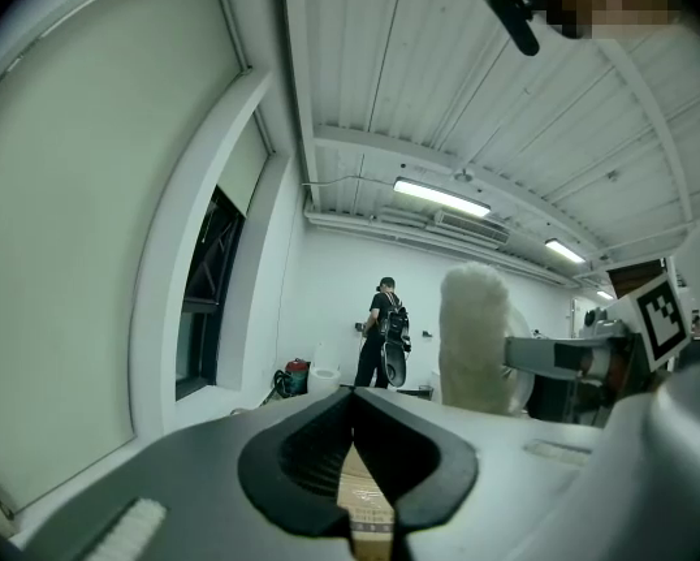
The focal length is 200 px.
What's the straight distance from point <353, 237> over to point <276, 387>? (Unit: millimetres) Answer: Just about 2537 millimetres.
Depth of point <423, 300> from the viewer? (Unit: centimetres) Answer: Looks like 318.4 centimetres.
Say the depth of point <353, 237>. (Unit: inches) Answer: That's 127.5 inches.
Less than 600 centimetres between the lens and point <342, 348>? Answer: Yes
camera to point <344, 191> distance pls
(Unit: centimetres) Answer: Point <344, 191> sits about 278.3 centimetres away.
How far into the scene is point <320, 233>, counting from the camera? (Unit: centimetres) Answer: The depth is 319.0 centimetres.
